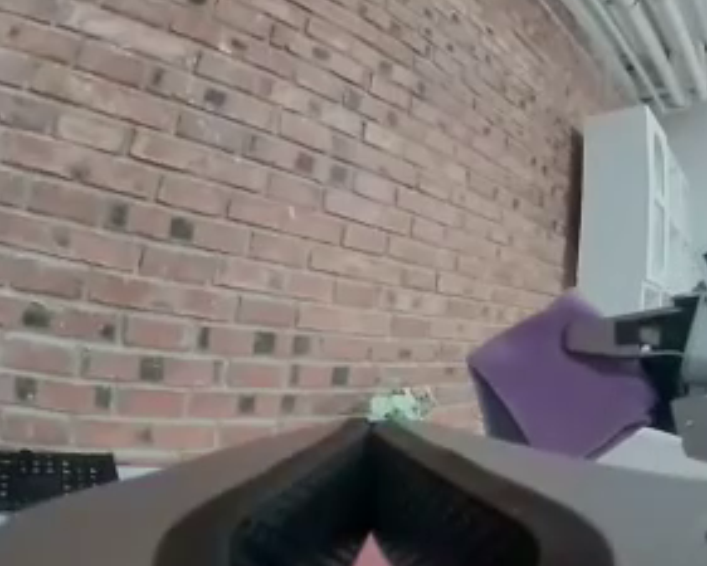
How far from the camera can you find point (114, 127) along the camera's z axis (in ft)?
1.70

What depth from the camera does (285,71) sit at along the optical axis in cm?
67.0

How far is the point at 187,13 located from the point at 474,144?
799 millimetres

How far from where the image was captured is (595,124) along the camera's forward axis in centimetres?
128.3

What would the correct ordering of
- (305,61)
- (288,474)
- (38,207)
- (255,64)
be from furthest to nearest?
(305,61), (255,64), (38,207), (288,474)

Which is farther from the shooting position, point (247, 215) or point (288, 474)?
point (247, 215)

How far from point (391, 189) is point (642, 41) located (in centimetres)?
183.6

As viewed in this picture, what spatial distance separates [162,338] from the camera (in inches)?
23.46

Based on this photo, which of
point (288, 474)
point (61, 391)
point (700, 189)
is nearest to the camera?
point (288, 474)

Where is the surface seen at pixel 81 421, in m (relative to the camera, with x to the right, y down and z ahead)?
(-0.431, 0.229, 0.528)

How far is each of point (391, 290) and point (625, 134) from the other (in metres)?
1.15

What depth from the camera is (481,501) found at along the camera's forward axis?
0.07m

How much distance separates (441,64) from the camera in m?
0.91

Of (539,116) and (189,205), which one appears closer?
(189,205)

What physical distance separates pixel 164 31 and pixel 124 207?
1.030 ft

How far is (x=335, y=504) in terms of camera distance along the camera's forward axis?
0.10 meters

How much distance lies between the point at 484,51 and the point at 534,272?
76.0 centimetres

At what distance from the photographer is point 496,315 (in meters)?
1.11

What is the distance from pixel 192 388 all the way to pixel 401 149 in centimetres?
67.1

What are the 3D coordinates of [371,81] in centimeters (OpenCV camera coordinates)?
(3.8, -45.6, 78.6)

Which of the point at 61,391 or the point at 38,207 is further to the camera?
the point at 61,391

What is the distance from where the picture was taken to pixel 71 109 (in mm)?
475

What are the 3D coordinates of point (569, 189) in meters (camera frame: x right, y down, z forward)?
(0.880, -0.366, 1.378)
